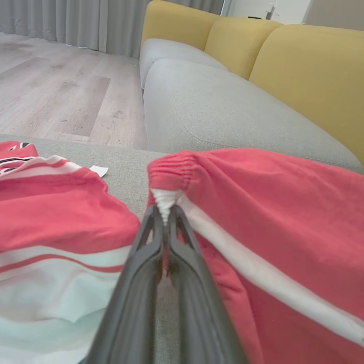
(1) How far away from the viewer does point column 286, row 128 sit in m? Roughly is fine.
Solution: It's 0.72 meters away.
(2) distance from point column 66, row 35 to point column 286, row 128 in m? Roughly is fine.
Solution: That's roughly 3.25 meters.
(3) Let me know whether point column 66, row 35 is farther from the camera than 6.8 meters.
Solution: no
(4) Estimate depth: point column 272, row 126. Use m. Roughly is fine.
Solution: It's 0.70 meters away.
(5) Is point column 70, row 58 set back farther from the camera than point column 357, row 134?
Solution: yes
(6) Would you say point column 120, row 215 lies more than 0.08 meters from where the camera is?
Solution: yes
